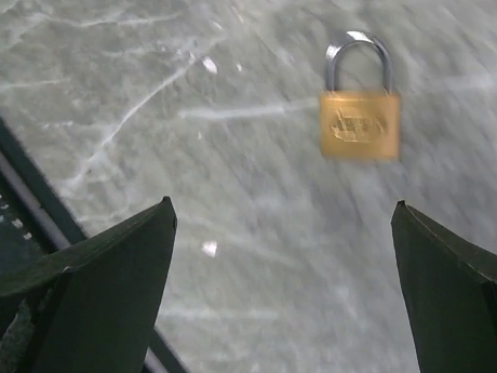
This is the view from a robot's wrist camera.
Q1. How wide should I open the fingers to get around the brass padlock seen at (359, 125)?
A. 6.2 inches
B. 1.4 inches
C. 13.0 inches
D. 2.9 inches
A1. B.

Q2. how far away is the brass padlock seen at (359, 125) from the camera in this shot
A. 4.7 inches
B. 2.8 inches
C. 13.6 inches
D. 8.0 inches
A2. D.

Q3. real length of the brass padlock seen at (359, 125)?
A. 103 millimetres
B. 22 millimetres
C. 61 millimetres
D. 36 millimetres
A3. C.

